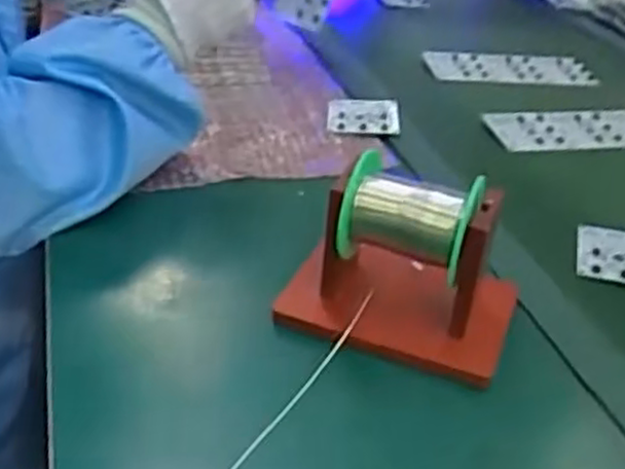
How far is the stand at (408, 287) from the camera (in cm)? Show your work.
Edges: (281, 290), (499, 360)
Actual size ≈ 13.9 cm
Apparent size = √((499 - 281)² + (360 - 290)²) = 229 px
Focal length ≈ 780 px
Distance = focal length × actual size / apparent size = 780 × 13.9 / 229 = 47.3 cm
